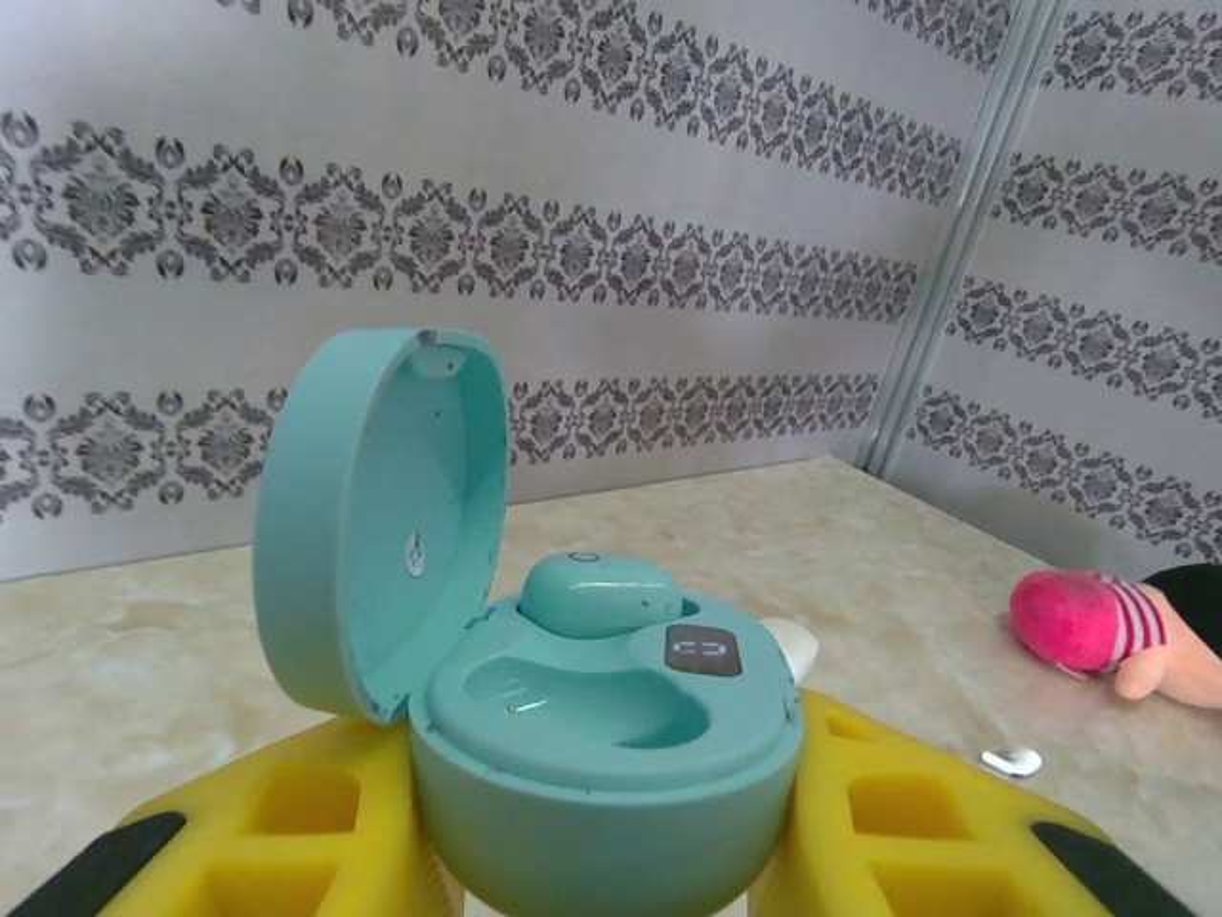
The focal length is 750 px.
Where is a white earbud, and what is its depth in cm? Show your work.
Position in the image: (1012, 761)
Opposite edges: (980, 763), (1041, 763)
Apparent size = 1041 - 980 = 61 px
Actual size ≈ 3.5 cm
Distance = focal length * actual size / apparent size = 750 * 3.5 / 61 = 43.0 cm
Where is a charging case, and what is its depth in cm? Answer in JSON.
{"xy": [611, 765], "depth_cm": 6.1}
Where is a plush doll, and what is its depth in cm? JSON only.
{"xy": [1098, 627], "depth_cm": 52.0}
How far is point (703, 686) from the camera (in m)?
0.08
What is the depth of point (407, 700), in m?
0.07
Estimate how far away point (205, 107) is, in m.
0.37
